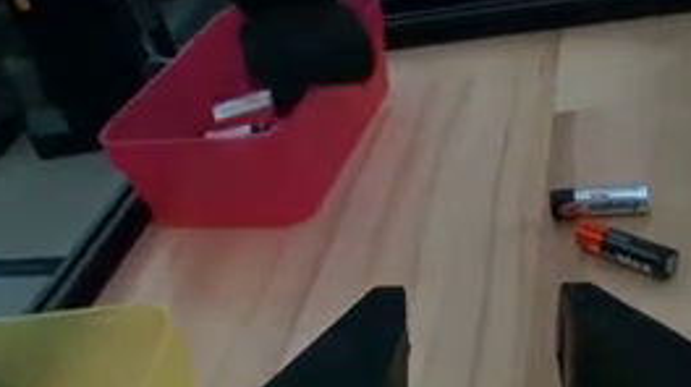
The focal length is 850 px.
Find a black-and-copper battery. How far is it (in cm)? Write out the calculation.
Location: (616, 247)
Opposite edges: (577, 232), (676, 268)
Size in the image = √((676 − 577)² + (268 − 232)²) = 105 px
Actual size ≈ 5.0 cm
Depth = focal length × actual size / size in the image = 850 × 5.0 / 105 = 40.5 cm
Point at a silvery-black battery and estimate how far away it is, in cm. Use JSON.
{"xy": [587, 200], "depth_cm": 42.7}
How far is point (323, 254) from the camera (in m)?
0.460
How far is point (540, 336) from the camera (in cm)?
37.4
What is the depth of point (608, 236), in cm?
40.0
